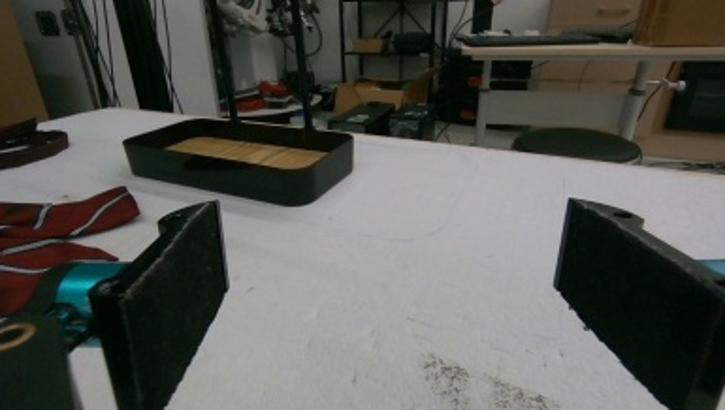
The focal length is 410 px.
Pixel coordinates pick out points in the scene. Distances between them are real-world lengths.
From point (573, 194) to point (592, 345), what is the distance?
164 mm

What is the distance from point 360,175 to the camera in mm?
355

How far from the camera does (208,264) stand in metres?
0.09

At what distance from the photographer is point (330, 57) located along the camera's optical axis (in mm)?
3181

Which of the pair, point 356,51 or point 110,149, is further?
point 356,51

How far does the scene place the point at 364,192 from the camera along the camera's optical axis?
32.3 cm

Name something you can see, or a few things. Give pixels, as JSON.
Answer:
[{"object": "strap", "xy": [6, 143]}, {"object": "tall wire handle", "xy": [302, 81]}]

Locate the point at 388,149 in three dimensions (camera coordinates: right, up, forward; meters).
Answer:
(0.026, 0.056, 0.415)

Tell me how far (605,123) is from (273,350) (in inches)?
76.15

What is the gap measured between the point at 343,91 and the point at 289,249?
100.00 inches

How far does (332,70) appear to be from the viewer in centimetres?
322.4

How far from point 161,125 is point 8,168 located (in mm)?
177

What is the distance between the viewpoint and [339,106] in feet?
8.90

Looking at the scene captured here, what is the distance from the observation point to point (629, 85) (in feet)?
6.95

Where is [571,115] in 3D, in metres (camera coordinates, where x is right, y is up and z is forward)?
(0.880, 0.377, 1.754)

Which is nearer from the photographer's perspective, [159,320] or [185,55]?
[159,320]

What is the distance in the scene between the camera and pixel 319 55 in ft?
10.50
